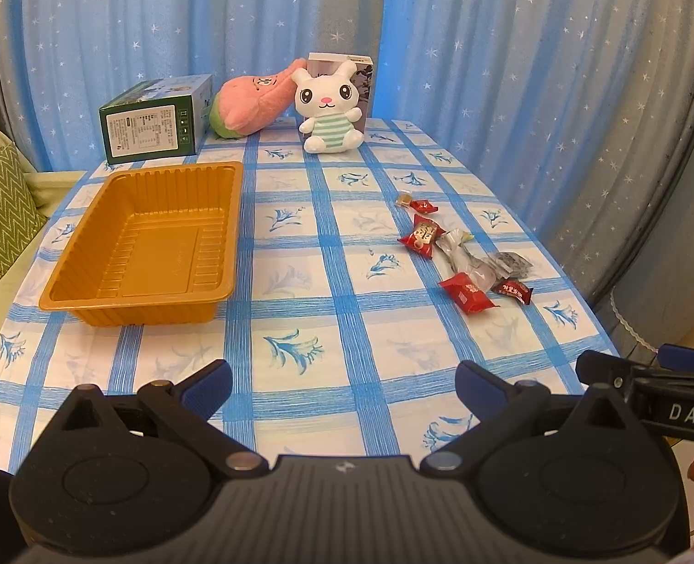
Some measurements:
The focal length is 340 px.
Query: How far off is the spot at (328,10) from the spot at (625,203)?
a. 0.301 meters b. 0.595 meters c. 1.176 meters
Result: c
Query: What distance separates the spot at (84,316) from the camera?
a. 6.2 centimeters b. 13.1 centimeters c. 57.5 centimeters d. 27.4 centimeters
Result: d
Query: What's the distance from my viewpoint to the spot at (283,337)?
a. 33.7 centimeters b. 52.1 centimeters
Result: a
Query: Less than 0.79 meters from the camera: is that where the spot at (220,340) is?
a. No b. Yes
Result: b
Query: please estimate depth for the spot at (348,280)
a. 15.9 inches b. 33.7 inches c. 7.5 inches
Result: a
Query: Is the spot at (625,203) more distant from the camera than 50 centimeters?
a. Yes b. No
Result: a
